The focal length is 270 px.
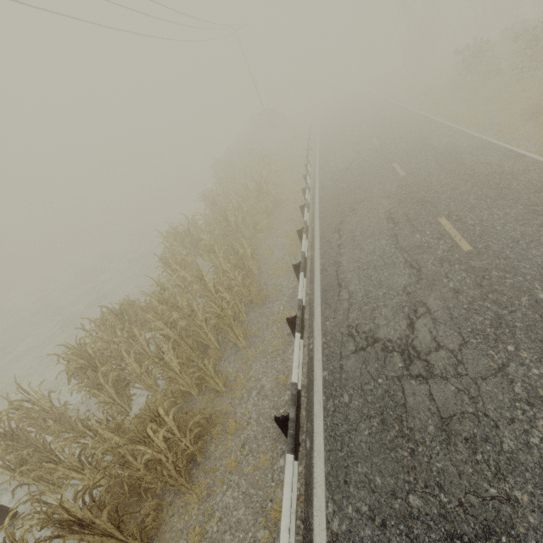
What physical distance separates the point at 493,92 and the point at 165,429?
23.5 metres

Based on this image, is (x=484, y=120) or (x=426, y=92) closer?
(x=484, y=120)

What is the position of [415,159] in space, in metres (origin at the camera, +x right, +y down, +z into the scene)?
(6.31, -4.89, 11.91)

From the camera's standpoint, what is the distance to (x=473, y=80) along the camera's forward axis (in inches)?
762

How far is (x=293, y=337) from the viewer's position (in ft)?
19.5

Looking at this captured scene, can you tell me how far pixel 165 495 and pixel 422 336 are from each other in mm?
5294

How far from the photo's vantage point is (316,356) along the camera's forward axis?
5609mm

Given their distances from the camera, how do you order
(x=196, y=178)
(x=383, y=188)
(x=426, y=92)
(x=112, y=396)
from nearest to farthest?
(x=112, y=396) < (x=383, y=188) < (x=426, y=92) < (x=196, y=178)

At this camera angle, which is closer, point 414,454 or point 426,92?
point 414,454

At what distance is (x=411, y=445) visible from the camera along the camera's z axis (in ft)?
12.4

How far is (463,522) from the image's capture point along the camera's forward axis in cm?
303

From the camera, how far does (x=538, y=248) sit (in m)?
5.68

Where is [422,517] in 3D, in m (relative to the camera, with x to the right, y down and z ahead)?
(1.77, 2.89, 3.18)

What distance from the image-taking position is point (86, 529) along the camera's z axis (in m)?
3.40

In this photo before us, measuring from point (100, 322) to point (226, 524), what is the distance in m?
6.29

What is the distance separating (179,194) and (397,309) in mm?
28253

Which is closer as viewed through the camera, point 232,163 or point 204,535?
point 204,535

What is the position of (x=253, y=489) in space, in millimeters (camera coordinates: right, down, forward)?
(-285, 3400, 4242)

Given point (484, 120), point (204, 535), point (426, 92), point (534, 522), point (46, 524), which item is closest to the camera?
point (534, 522)

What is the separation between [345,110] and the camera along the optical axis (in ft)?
102
